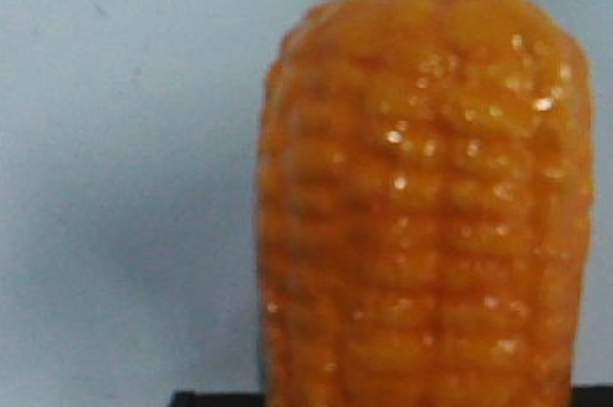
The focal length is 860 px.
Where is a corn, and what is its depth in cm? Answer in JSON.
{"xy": [427, 149], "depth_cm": 9.1}
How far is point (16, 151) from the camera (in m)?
0.153
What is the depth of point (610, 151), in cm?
15.0
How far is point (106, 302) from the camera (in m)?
0.153
